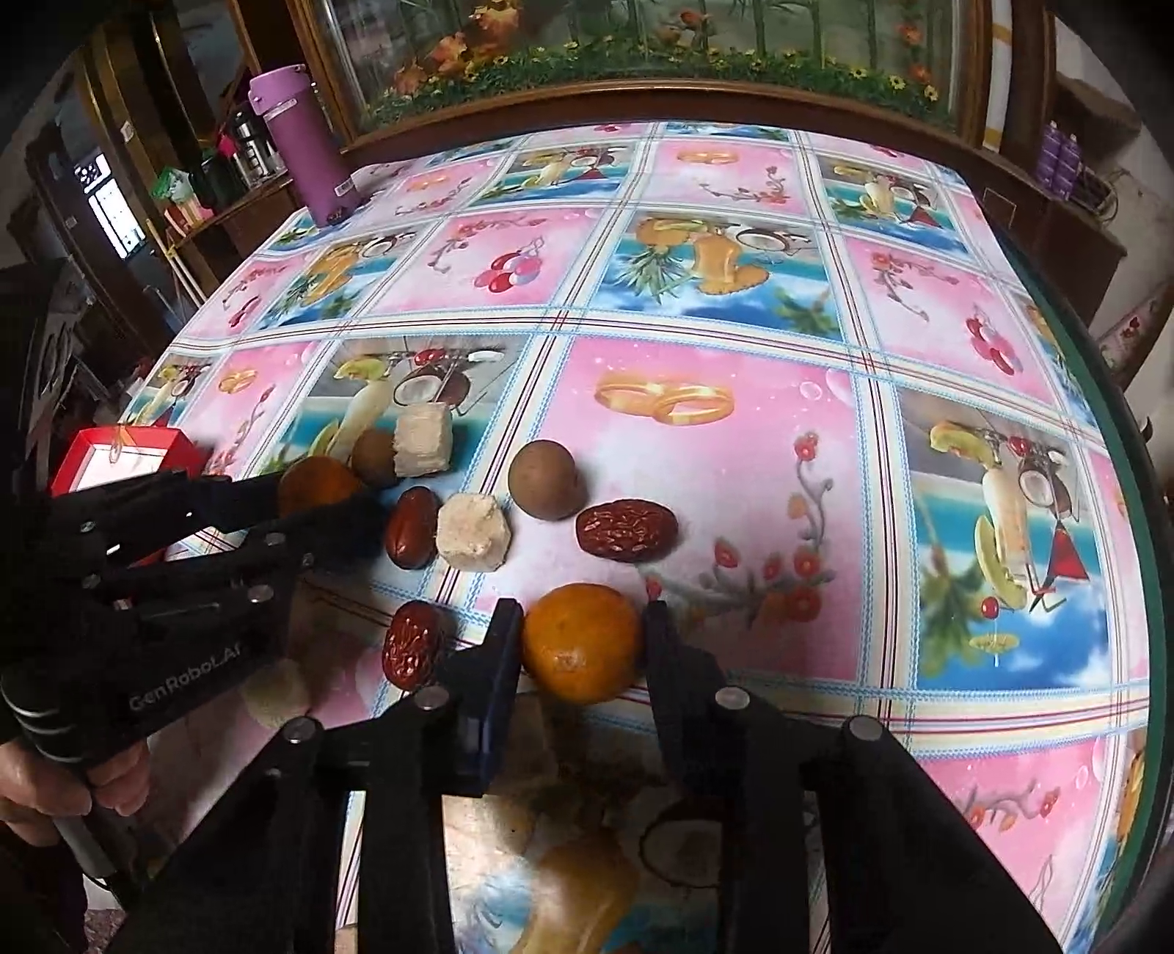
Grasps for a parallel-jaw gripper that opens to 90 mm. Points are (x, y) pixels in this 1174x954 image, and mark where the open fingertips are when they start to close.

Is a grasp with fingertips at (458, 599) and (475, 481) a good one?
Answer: Yes

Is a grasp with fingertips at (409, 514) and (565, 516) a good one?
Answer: No

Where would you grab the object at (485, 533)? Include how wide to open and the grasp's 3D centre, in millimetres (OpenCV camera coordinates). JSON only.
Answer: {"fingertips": [[475, 610], [480, 473]], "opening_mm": 51, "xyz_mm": [-35, 14, 148]}

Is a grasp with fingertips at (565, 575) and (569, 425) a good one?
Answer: No

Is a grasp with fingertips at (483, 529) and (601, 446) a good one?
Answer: Yes

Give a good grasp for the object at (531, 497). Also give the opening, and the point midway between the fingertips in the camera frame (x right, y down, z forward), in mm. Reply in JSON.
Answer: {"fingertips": [[486, 520], [610, 469]], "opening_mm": 44, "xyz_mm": [-11, -1, 150]}

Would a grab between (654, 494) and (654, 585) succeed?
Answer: Yes

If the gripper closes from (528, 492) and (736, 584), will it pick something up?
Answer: No

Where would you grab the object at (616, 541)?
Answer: [[573, 633], [671, 456]]

